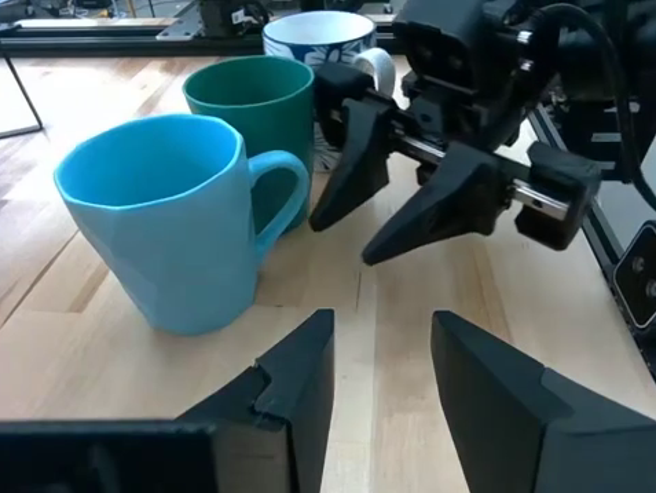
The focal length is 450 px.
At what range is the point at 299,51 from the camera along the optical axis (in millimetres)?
301

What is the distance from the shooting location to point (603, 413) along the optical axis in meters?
0.06

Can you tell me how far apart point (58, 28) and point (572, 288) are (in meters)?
0.77

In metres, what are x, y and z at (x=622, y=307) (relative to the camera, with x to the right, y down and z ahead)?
(0.170, 0.035, 0.248)

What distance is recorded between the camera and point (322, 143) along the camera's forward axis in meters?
0.33

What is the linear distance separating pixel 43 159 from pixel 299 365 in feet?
1.43

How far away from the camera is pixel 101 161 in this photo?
23.7 centimetres

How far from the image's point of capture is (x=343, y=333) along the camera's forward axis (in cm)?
25.2

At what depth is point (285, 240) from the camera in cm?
31.5

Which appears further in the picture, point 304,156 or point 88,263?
point 88,263

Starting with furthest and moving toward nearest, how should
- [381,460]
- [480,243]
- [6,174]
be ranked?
[6,174] > [480,243] > [381,460]

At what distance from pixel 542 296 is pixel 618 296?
4.1 cm

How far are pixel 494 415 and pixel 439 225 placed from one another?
0.573ft

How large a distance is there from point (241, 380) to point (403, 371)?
0.18 meters

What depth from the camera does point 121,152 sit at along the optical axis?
0.25 metres

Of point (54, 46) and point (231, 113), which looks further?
point (54, 46)

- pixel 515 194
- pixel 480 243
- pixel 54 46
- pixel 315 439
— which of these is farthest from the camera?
pixel 54 46

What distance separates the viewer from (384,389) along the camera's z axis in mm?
226

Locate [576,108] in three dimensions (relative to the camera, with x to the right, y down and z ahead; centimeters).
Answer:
(33.7, -18.7, 58.9)

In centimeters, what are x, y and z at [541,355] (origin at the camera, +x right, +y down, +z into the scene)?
(11.5, 5.9, 23.4)

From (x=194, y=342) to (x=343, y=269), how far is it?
10.1 cm

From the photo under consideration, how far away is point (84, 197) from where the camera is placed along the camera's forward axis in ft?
0.72

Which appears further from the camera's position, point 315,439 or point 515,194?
point 515,194
